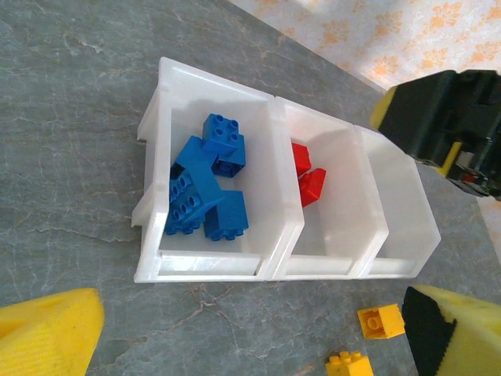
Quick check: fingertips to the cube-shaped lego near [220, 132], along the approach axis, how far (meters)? 0.218 meters
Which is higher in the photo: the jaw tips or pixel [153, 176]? Pixel [153, 176]
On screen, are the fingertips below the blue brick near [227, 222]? Yes
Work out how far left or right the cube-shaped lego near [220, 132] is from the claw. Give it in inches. 1.2 inches left
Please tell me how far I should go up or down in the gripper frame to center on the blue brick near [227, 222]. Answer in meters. 0.080 meters down
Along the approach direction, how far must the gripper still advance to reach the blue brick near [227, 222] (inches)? 6.8 inches
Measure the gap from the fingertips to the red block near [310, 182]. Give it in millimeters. 287 millimeters
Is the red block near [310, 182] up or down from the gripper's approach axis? Down
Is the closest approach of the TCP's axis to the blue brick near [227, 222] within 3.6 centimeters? No
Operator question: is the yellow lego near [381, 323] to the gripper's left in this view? No
